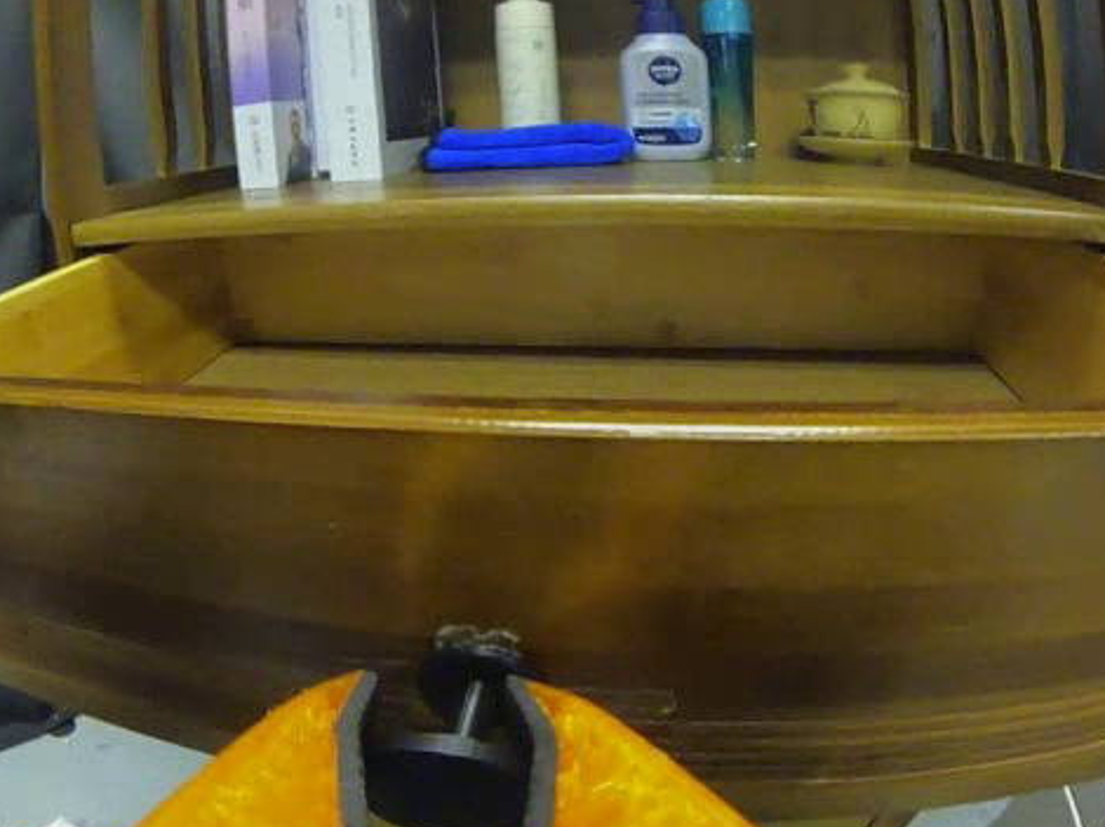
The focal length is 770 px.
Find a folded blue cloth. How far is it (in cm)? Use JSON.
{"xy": [530, 139], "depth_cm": 48.2}
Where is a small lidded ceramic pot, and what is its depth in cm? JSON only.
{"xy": [856, 111], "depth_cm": 45.7}
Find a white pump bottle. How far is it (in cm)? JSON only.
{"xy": [530, 41], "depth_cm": 50.3}
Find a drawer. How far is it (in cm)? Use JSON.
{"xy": [584, 562], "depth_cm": 13.6}
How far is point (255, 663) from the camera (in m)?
0.175
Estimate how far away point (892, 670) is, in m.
0.133
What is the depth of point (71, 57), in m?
0.352
